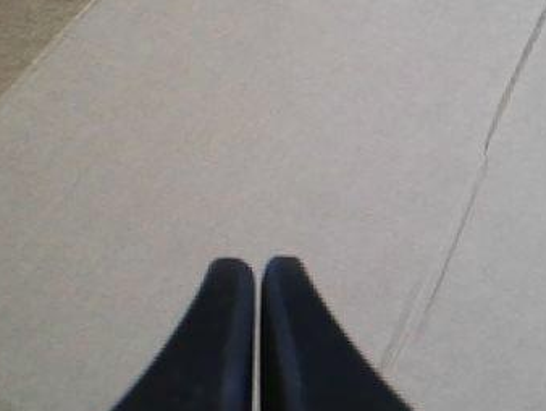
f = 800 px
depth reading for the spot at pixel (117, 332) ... 0.284 metres
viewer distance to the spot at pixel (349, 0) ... 0.375 metres
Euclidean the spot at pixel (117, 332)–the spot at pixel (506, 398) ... 0.132 metres
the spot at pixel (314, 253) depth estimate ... 0.302 metres
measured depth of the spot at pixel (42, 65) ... 0.349 metres
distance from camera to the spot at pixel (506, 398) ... 0.276 metres
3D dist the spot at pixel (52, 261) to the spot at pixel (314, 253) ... 0.097 metres
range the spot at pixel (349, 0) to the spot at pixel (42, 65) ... 0.147 metres
